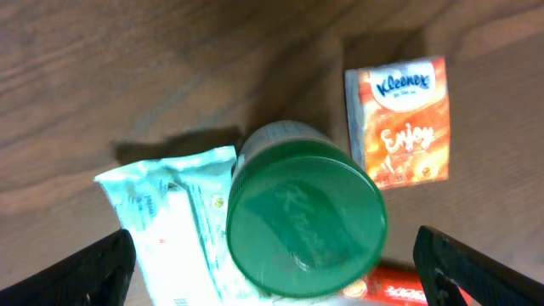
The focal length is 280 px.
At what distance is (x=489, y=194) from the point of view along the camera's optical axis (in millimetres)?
203

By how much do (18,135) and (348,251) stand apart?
0.695 feet

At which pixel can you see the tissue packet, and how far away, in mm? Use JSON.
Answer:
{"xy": [398, 119], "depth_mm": 154}

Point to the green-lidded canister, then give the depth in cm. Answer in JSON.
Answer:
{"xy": [307, 225], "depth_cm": 11.0}

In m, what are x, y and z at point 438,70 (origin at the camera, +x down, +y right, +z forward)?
(-0.044, 0.093, 0.151)

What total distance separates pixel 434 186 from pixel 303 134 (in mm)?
124

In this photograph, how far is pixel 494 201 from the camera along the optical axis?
20.5cm

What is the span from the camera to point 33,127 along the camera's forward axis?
6.92 inches

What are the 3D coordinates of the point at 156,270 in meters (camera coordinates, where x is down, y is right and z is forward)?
(0.074, -0.070, 0.171)

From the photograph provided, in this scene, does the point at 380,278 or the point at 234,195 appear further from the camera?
the point at 380,278

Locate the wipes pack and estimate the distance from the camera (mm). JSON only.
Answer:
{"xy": [166, 225], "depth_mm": 161}

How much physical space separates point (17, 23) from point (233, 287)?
0.211 metres

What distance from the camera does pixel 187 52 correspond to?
0.169 m

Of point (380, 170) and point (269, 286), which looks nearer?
point (269, 286)

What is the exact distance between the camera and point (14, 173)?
18.3 cm

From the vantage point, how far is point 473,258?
0.226 ft

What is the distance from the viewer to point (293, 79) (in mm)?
176

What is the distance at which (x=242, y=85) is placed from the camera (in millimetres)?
176

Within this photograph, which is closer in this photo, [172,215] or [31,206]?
[172,215]

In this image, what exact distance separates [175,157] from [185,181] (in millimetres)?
17
